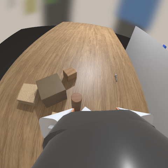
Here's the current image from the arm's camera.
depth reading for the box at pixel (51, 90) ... 19.1 centimeters
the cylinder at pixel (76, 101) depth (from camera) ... 16.2 centimeters
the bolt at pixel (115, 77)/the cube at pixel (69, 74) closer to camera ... The cube
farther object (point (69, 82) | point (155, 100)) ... Point (155, 100)
